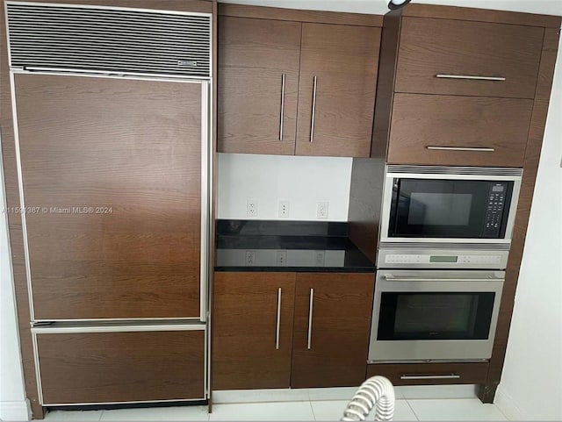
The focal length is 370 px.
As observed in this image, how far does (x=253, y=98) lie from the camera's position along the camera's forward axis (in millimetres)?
1803

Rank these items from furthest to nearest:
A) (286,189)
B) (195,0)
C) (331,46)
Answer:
(286,189)
(331,46)
(195,0)

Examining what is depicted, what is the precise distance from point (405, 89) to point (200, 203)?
1.06 metres

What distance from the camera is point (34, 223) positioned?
5.21 feet

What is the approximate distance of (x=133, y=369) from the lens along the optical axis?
1778mm

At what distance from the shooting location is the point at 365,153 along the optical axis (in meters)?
1.92

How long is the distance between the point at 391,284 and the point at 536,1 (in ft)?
4.49

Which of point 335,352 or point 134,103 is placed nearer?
point 134,103

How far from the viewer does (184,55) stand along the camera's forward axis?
1.53 meters

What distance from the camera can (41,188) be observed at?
5.13 ft

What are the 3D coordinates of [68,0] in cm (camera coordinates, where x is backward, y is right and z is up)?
(-145, -83, 83)

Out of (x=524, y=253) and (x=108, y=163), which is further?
(x=524, y=253)

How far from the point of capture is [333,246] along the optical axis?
2119 millimetres

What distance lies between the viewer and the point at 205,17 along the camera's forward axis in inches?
59.3

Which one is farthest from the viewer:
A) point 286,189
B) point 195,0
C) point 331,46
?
point 286,189

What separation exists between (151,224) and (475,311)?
1.67 metres

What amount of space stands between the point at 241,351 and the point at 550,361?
4.81ft

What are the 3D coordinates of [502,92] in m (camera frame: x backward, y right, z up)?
(-1.70, 1.03, 0.55)

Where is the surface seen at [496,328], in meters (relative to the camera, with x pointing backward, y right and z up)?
(-1.93, 1.13, -0.62)

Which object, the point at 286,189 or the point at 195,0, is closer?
the point at 195,0

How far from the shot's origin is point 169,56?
1520mm

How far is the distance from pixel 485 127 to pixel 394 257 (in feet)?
2.44

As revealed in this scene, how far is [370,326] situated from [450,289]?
0.44 metres
